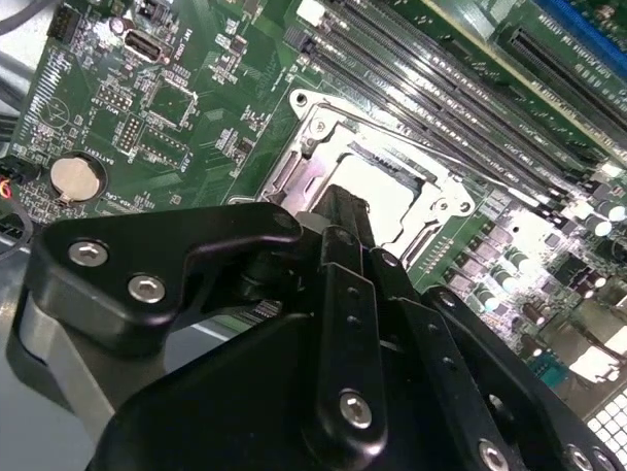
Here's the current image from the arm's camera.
- How far back from the lens is point (193, 173)? Answer in a sentence.
- It's 185 mm away.
- Give me the depth of point (576, 149). Tell me briefly.
- Around 184 mm.
- Estimate the camera's range to point (546, 47). Tell me briefly.
- Roughly 168 mm.
